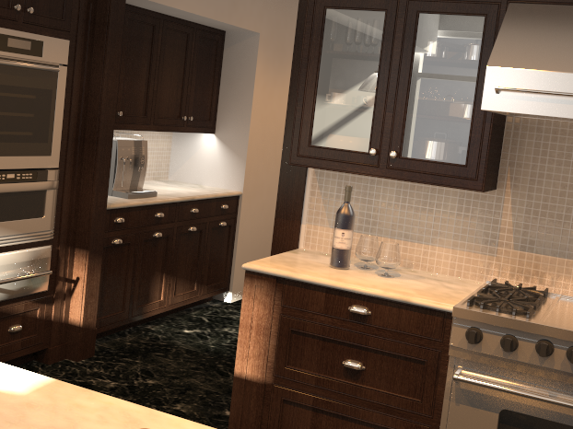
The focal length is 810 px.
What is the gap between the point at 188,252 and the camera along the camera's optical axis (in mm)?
5908

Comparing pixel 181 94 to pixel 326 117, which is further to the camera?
pixel 181 94

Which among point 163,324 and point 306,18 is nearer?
point 306,18

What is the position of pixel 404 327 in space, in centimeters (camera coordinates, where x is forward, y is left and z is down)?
(330, -47, 45)

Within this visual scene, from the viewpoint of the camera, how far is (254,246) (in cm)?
683

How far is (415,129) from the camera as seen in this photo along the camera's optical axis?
3.54 meters

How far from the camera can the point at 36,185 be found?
428 centimetres

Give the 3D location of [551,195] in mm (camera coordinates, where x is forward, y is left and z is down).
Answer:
(3613, -1164, -85)

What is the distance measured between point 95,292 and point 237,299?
2.03 meters

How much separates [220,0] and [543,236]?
3.06 m

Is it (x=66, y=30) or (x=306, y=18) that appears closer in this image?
(x=306, y=18)

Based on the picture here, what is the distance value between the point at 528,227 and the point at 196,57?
3.25 metres

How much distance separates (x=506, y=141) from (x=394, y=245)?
2.30 feet

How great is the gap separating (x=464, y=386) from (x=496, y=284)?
58cm

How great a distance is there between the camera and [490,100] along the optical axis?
10.2 feet

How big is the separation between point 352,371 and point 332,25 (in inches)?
60.3

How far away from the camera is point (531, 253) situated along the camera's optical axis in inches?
144

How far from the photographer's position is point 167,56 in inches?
226

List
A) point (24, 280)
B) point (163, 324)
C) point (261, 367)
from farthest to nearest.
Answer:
point (163, 324)
point (24, 280)
point (261, 367)

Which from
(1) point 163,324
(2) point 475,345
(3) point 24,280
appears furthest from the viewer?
(1) point 163,324

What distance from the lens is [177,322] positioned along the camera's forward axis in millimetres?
5831

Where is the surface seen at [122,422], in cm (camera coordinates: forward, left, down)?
(170, 34, 43)

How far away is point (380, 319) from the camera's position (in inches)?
132
